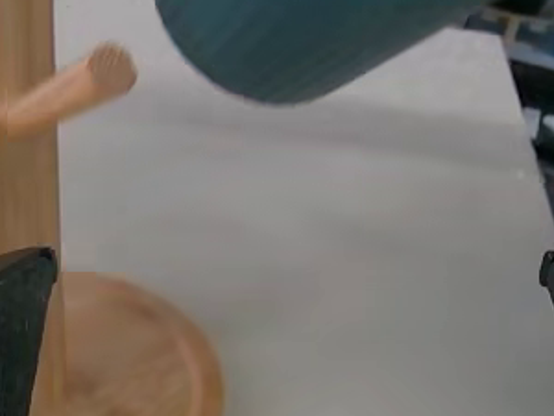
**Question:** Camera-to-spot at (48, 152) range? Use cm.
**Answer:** 18.8 cm

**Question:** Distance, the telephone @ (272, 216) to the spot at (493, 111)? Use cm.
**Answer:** This photo doesn't show any telephone.

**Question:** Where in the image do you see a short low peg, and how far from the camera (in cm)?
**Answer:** (69, 89), 16.1 cm

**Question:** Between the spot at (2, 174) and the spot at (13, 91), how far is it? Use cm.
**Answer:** 2.1 cm

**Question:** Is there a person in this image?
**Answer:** no

